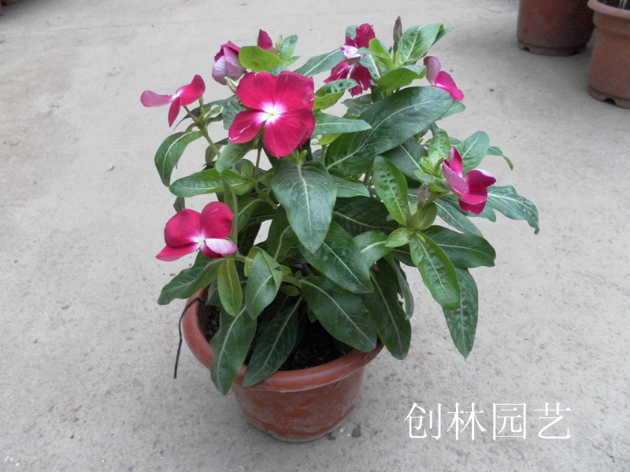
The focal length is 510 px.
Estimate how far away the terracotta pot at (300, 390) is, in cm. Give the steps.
Opposite edges: (181, 330), (361, 388)
Real span ≈ 16.7 cm
Span in pixels = √((361 − 181)² + (388 − 330)²) = 189 px
Distance = focal length × real span ÷ span in pixels = 510 × 16.7 ÷ 189 = 45.1 cm
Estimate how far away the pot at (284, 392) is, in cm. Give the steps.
Opposite edges: (181, 323), (362, 382)
Real span ≈ 16.9 cm
Span in pixels = √((362 − 181)² + (382 − 323)²) = 190 px
Distance = focal length × real span ÷ span in pixels = 510 × 16.9 ÷ 190 = 45.4 cm
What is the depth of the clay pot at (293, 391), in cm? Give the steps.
Opposite edges: (181, 332), (360, 390)
Real span ≈ 16.6 cm
Span in pixels = √((360 − 181)² + (390 − 332)²) = 188 px
Distance = focal length × real span ÷ span in pixels = 510 × 16.6 ÷ 188 = 45.0 cm
